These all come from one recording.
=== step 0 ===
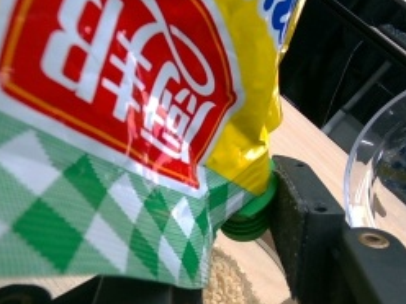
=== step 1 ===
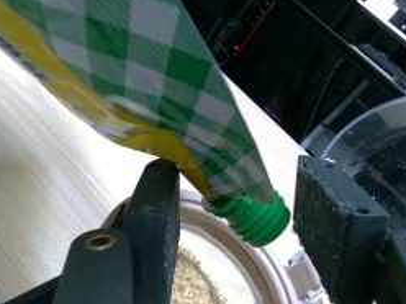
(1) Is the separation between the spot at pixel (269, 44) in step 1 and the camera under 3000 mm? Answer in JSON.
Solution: {"result": true}
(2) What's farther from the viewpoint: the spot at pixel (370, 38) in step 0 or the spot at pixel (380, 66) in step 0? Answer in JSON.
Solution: {"result": "spot at pixel (380, 66) in step 0"}
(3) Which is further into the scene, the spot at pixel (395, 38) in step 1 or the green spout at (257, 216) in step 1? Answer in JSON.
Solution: {"result": "spot at pixel (395, 38) in step 1"}
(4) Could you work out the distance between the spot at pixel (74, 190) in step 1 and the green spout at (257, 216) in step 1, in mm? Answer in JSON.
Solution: {"result_mm": 165}
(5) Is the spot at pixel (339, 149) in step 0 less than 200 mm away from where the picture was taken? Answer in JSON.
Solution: {"result": false}
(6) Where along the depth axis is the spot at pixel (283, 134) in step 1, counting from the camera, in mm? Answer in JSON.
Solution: {"result_mm": 546}
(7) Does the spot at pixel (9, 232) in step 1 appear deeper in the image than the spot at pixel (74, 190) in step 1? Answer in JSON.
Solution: {"result": false}
